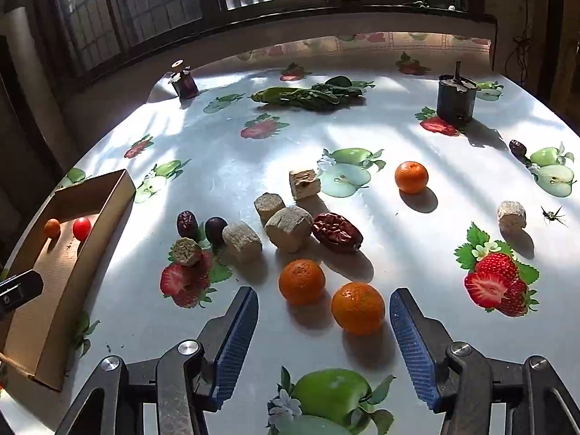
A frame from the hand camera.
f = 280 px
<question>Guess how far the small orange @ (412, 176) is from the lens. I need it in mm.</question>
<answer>Roughly 255 millimetres from the viewpoint.</answer>
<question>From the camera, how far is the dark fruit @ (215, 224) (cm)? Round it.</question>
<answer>24 centimetres or so.</answer>
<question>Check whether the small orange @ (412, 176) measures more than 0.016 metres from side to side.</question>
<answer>yes</answer>
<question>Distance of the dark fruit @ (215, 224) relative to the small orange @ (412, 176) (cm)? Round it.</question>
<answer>Around 19 centimetres.</answer>
